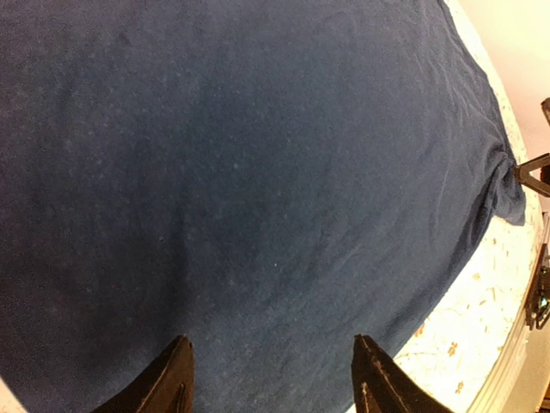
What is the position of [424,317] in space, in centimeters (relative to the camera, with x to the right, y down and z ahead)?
(12.5, 9.4, 20.7)

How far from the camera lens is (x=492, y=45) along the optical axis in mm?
424

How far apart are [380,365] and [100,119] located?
15.4cm

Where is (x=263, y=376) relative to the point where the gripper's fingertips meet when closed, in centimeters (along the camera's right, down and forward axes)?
(-0.5, 4.4, 4.8)

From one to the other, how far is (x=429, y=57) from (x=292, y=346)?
329 mm

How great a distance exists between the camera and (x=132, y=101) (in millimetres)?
133

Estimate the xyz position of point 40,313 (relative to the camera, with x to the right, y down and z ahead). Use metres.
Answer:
(-0.106, 0.051, 0.099)

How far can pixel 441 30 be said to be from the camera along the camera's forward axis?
1.054ft

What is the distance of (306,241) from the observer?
0.166 metres

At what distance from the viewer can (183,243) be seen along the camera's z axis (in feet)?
0.445

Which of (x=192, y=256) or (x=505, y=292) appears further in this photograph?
(x=505, y=292)

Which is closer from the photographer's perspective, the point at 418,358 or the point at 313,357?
the point at 313,357

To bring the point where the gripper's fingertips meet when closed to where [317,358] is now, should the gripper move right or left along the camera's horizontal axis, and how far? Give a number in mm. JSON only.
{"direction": "right", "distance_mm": 27}

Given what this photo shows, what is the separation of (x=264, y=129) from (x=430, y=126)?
180mm

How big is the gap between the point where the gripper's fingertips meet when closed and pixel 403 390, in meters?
0.048

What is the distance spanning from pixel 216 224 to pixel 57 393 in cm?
12.2

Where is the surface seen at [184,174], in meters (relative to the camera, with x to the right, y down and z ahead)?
(-0.044, -0.014, 0.141)

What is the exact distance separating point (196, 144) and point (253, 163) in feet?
0.108

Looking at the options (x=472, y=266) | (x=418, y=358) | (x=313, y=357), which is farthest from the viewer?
(x=472, y=266)

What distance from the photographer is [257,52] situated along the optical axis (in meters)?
0.171

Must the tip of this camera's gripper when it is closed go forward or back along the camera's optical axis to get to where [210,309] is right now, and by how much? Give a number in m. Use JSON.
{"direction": "forward", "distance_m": 0.043}

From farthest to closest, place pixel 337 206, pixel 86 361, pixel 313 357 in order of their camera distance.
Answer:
1. pixel 337 206
2. pixel 313 357
3. pixel 86 361

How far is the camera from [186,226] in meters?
0.137

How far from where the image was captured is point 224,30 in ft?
0.535

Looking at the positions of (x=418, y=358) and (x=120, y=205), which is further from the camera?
(x=418, y=358)

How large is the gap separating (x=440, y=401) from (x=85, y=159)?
348 mm

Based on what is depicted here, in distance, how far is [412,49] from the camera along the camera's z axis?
0.861ft
